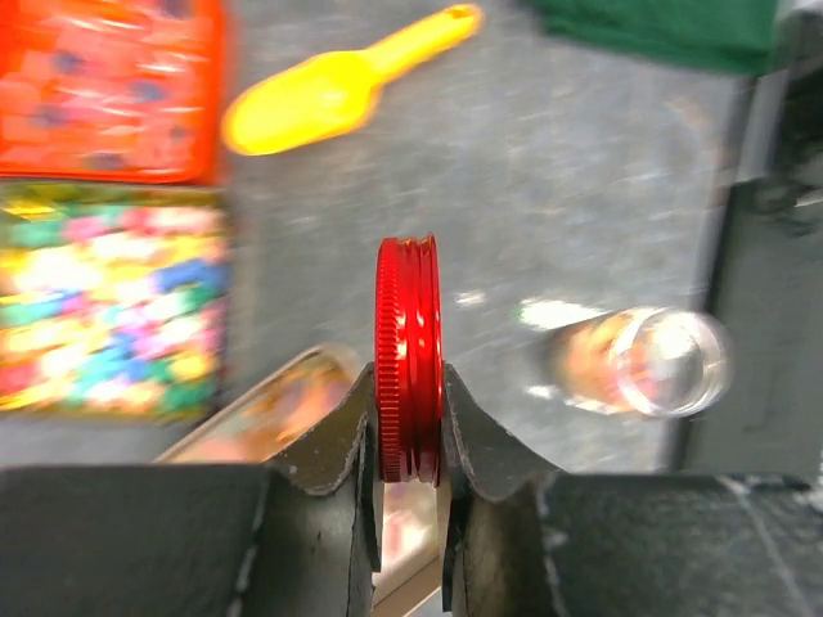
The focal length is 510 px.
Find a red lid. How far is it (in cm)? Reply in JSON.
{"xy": [406, 320], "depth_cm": 10.6}
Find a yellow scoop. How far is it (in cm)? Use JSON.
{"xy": [322, 99], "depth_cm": 38.1}
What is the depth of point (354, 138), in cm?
42.7
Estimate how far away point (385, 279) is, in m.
0.11
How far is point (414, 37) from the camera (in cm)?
40.5
